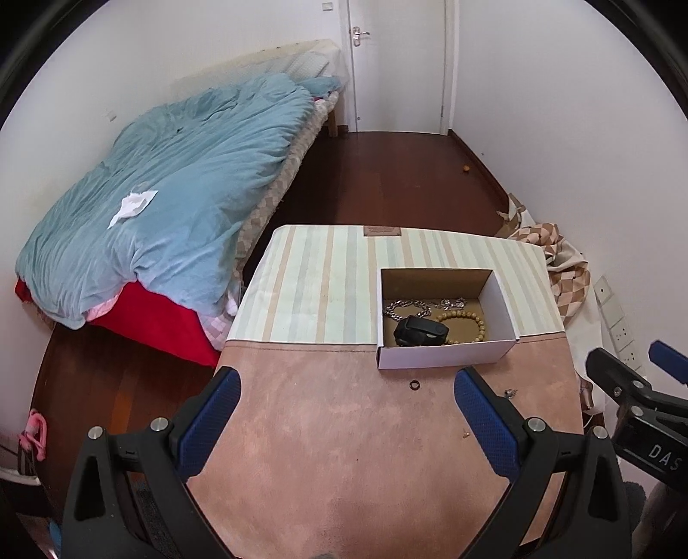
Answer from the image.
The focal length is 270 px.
Query: Judging from the image, how far is the surface at (x=530, y=108) from the surface at (x=230, y=300)?
Result: roughly 57.6 inches
Query: Compute the depth of the surface at (x=530, y=108) in camera coordinates.
Result: roughly 31.3 inches
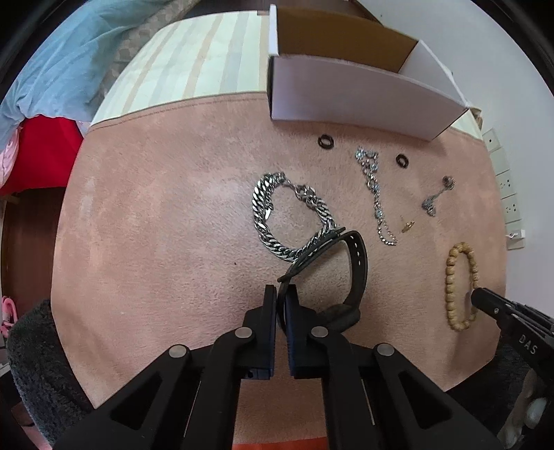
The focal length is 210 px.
Query: Judging from the image, how far is the surface at (x=329, y=61) from the surface at (x=341, y=123)?
Result: roughly 2.9 inches
Query: Compute the depth of the surface at (x=168, y=114) in camera coordinates.
Result: roughly 6.4 inches
